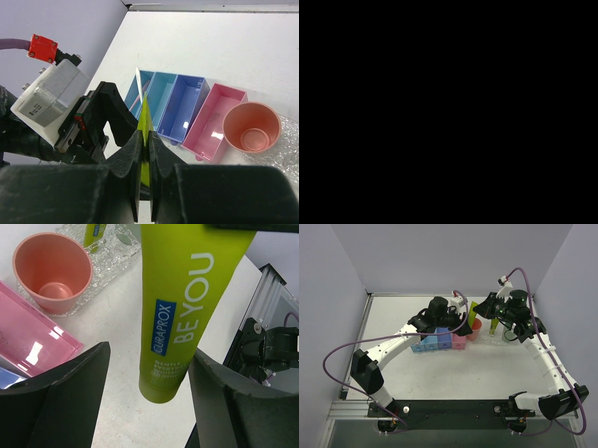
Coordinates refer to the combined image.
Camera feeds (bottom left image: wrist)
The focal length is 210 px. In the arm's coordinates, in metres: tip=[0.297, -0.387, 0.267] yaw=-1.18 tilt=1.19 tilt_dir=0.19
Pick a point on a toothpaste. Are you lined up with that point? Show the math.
Toothpaste: pixel (181, 301)
Where the gripper would land if it went straight down: (147, 348)
Gap right in the image ≈ -0.018 m (as if seen from straight overhead; perspective puts the point's pixel right of the landing spot)
Gap up in the image ≈ 0.007 m
Image right, in the arm's axes = (cos(yaw), sin(yaw)) = (cos(-1.18), sin(-1.18)) = (0.381, -0.925)
Image up, in the arm's axes = (-sin(yaw), cos(yaw)) = (0.925, 0.381)
Move = gap right × image right + gap up × image up = -0.018 × (0.381, -0.925) + 0.007 × (0.925, 0.381) = (0.000, 0.019) m
New position = tip + move = (0.297, -0.387) + (0.000, 0.019) = (0.297, -0.368) m
Length of the move = √(0.000² + 0.019²) = 0.019 m
Lined up (within 0.02 m)? 0.019 < 0.02, so yes
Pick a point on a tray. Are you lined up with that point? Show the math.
Tray: pixel (113, 254)
Where the gripper would land if it went straight down: (147, 348)
Gap right in the image ≈ 0.020 m (as if seen from straight overhead; perspective puts the point's pixel left of the landing spot)
Gap up in the image ≈ 0.225 m
Image right, in the arm's axes = (cos(yaw), sin(yaw)) = (cos(-1.18), sin(-1.18)) = (0.381, -0.925)
Image up, in the arm's axes = (-sin(yaw), cos(yaw)) = (0.925, 0.381)
Move = gap right × image right + gap up × image up = 0.020 × (0.381, -0.925) + 0.225 × (0.925, 0.381) = (0.216, 0.067) m
New position = tip + move = (0.297, -0.387) + (0.216, 0.067) = (0.513, -0.320) m
Length of the move = √(0.216² + 0.067²) = 0.226 m
Lined up (within 0.02 m)? 0.226 ≥ 0.02, so no
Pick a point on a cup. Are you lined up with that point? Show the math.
Cup: pixel (53, 270)
Where the gripper would land if it went straight down: (147, 348)
Gap right in the image ≈ -0.083 m
Gap up in the image ≈ 0.142 m
Image right, in the arm's axes = (cos(yaw), sin(yaw)) = (cos(-1.18), sin(-1.18)) = (0.381, -0.925)
Image up, in the arm's axes = (-sin(yaw), cos(yaw)) = (0.925, 0.381)
Move = gap right × image right + gap up × image up = -0.083 × (0.381, -0.925) + 0.142 × (0.925, 0.381) = (0.100, 0.131) m
New position = tip + move = (0.297, -0.387) + (0.100, 0.131) = (0.397, -0.256) m
Length of the move = √(0.100² + 0.131²) = 0.165 m
Lined up (within 0.02 m)? 0.165 ≥ 0.02, so no
